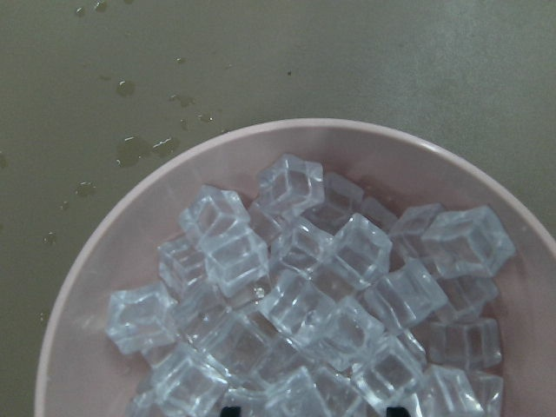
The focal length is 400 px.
farther one between the surface at (194, 139) and the surface at (369, 148):
surface at (194, 139)
the surface at (195, 386) camera depth (cm):
18
depth to the surface at (380, 321) (cm):
18
the surface at (336, 313) z distance from camera (cm):
18
nearer of the surface at (168, 129) and the surface at (72, 322):
surface at (72, 322)
point-to-point distance the surface at (380, 321)–the surface at (194, 139) (cm):
16
distance between the surface at (168, 129) and the surface at (195, 386) (cm):
16
